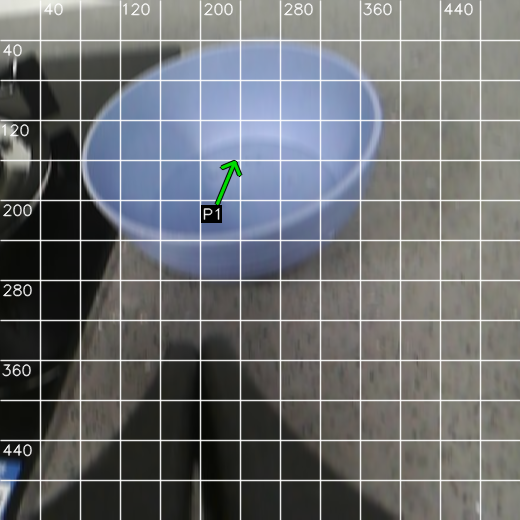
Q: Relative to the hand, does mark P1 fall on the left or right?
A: right
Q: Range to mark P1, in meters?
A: 0.358
